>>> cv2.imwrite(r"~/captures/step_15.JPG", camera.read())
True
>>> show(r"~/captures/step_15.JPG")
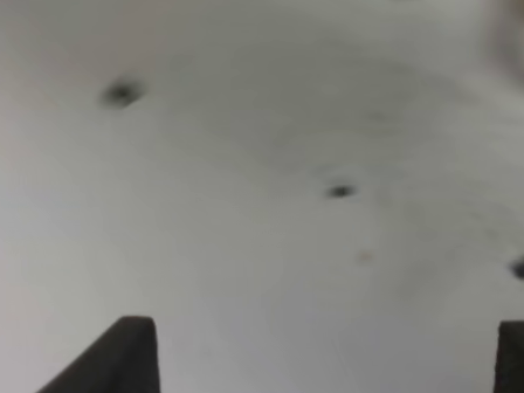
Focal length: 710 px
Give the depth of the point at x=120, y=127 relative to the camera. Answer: 253 mm
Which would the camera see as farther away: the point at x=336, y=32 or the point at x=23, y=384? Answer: the point at x=23, y=384
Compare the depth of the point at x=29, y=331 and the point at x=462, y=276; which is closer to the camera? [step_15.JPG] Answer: the point at x=462, y=276
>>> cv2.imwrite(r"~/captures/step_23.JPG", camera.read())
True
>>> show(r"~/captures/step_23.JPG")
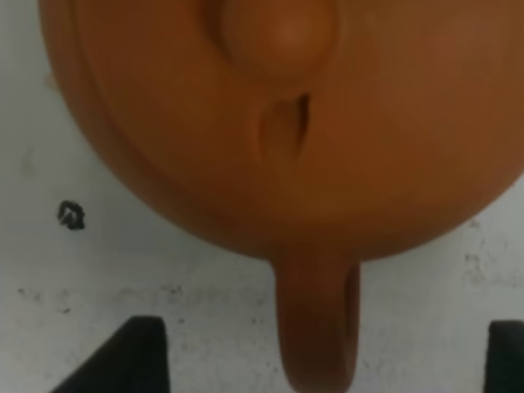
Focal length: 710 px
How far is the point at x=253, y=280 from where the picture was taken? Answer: 182 mm
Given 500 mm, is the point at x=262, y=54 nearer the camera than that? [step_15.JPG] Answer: yes
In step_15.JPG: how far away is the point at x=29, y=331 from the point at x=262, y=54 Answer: 142 mm
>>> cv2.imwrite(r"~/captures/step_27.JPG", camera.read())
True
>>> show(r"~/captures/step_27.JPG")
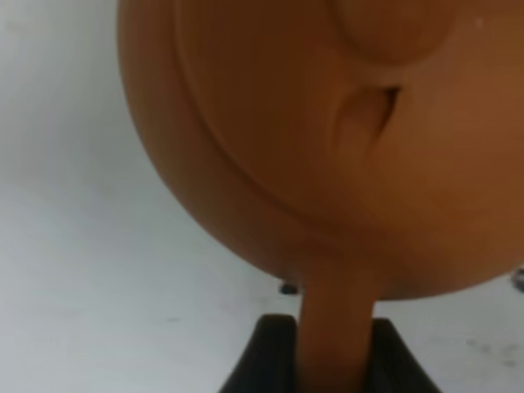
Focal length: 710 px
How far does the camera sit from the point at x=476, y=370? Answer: 220 mm
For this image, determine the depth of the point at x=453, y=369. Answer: 224 mm
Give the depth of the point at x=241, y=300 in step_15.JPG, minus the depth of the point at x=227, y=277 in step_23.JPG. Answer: 66 mm
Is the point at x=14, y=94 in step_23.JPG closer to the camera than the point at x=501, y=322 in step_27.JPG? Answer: yes
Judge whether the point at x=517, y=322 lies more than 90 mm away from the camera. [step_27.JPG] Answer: yes
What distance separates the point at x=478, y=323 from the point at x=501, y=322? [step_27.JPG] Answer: 7 mm
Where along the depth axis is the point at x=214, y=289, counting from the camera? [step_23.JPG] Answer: 184 mm
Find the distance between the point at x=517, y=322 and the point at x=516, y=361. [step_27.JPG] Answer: 14 mm
